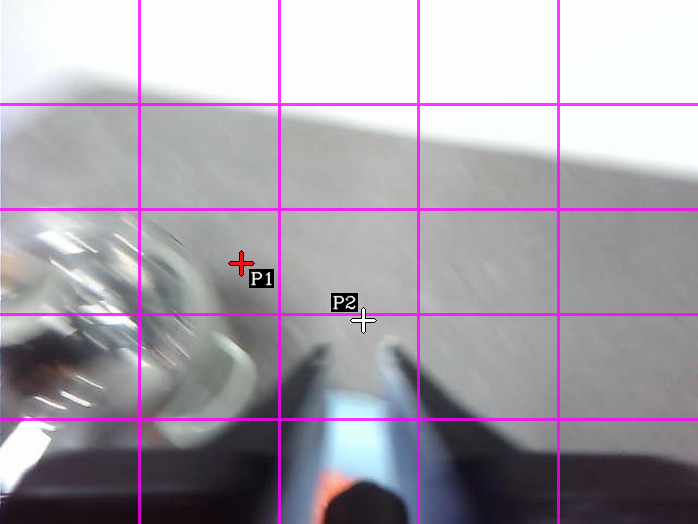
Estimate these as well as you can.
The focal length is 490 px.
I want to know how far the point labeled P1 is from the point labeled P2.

0.165 m

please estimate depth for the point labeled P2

0.508 m

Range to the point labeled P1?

0.570 m

